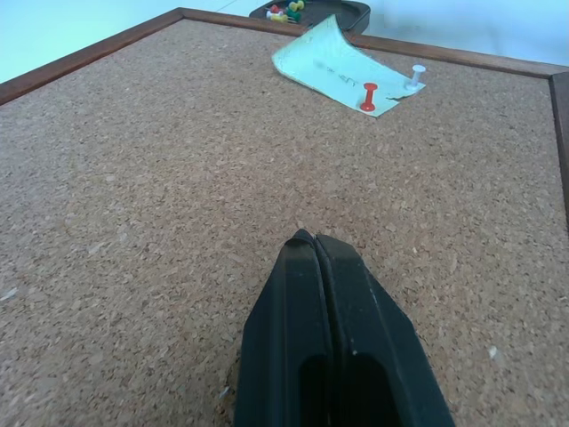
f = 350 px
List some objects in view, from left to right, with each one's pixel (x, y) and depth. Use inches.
1. cork board: [151, 191]; 5.2 in
2. yellow push pin: [274, 17]; 10.8 in
3. light green paper note: [320, 60]; 8.5 in
4. red push pin: [367, 105]; 6.9 in
5. white push pin: [418, 69]; 7.3 in

